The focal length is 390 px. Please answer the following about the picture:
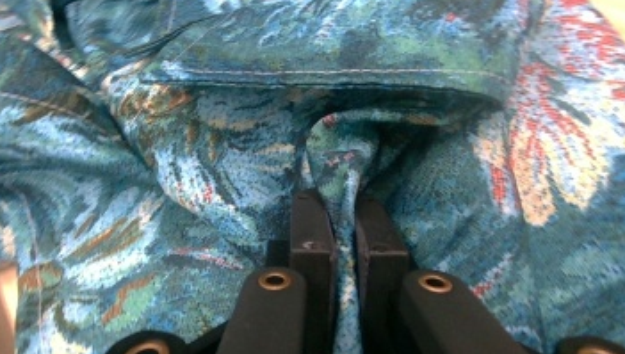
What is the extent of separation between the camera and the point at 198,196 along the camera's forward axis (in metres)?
0.09

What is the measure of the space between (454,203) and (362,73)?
0.04 meters

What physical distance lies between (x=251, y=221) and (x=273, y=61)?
0.126 ft

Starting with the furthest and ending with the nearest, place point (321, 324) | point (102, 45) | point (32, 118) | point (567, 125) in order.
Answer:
point (102, 45) → point (32, 118) → point (567, 125) → point (321, 324)

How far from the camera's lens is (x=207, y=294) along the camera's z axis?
9.1 cm

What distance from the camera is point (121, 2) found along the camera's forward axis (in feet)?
0.58

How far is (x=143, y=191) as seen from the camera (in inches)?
4.57

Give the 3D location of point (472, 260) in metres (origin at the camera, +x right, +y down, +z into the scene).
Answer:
(0.034, 0.018, 0.084)

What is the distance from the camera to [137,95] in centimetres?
10.0

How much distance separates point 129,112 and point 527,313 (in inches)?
4.09

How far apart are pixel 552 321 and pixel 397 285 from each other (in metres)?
0.03

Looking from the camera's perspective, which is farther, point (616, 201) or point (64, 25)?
point (64, 25)

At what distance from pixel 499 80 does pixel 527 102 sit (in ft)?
0.06

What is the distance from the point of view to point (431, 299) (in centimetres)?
6.5

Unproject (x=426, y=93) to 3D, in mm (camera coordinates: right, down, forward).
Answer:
(25, -18, 87)

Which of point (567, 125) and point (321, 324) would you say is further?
point (567, 125)

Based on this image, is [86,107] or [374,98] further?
[86,107]

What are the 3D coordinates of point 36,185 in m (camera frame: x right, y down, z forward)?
(-0.087, 0.003, 0.117)

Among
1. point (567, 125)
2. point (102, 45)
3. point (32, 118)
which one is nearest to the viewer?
point (567, 125)

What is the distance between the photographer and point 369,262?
0.07 meters

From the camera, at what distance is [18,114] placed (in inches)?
4.79

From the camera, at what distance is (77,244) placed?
0.11 meters

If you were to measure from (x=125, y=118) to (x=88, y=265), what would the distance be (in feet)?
0.14
